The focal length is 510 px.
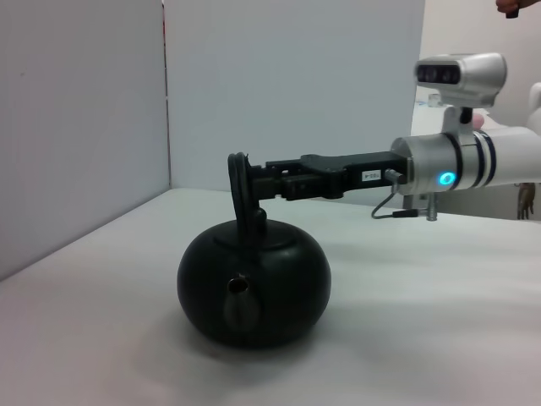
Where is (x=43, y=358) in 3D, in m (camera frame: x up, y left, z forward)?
(-0.124, 0.178, 0.419)

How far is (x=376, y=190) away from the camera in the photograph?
0.822m

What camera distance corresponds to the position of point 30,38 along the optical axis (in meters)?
0.558

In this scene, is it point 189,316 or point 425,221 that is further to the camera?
point 425,221

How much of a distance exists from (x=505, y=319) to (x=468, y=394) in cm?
13.1

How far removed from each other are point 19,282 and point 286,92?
0.473m

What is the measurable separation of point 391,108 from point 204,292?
0.494 m

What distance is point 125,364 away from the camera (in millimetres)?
411

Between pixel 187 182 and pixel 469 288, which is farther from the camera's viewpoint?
pixel 187 182

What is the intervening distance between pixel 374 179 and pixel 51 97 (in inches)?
15.18

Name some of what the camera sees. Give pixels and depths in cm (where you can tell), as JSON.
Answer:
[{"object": "hoop", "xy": [240, 190]}, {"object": "spout", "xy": [238, 297], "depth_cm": 38.2}]

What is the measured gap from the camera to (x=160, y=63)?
0.835 metres

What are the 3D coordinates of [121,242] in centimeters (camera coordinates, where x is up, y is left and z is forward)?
(-4.8, 18.4, 66.1)

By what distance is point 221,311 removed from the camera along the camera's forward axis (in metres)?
0.397

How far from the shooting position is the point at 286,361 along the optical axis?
1.360ft

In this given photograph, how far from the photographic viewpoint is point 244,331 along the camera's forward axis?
1.307ft

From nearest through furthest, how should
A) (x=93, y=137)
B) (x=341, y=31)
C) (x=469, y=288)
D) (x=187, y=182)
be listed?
(x=469, y=288) < (x=93, y=137) < (x=341, y=31) < (x=187, y=182)

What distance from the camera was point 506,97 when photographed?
2540 mm
